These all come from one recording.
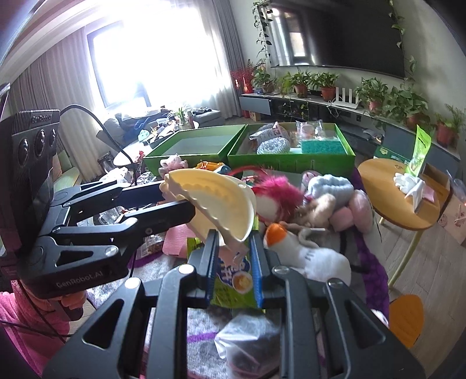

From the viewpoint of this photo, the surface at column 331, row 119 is 1.482 m away.
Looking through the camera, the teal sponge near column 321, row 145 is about 0.347 m away.
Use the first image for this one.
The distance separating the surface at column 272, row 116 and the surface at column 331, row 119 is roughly 0.810 m.
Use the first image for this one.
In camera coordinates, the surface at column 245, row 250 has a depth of 0.112 m.
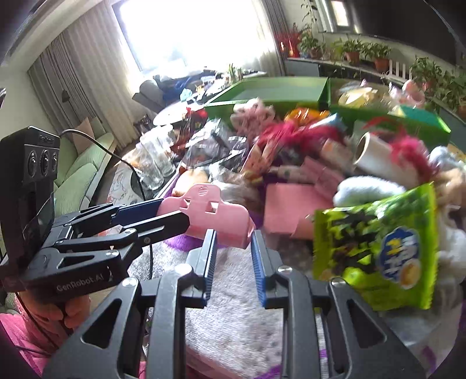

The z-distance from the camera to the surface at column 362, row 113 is 0.225 m.
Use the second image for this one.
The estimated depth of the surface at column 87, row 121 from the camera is 1.624 m.
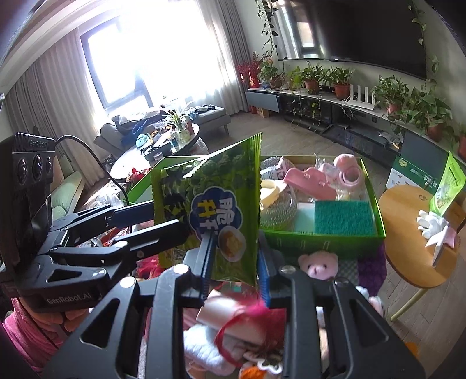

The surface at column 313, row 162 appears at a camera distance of 0.361 m.
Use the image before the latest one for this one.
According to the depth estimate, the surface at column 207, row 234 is 0.107 m from the camera.
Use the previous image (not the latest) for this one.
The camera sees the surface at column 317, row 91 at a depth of 0.398 m.
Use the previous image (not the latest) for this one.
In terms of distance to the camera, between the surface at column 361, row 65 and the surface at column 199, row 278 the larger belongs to the surface at column 361, row 65.
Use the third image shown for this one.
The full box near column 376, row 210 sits 0.222 m from the camera.
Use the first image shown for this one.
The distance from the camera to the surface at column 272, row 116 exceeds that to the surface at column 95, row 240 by 2.015 m.
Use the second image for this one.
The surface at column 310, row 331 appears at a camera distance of 0.041 m.
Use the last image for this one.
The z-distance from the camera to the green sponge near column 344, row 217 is 0.227 m.
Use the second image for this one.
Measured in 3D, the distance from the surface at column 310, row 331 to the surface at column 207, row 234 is 0.080 m.
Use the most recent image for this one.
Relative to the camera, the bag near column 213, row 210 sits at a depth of 0.123 m.
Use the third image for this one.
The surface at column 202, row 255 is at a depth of 0.088 m.
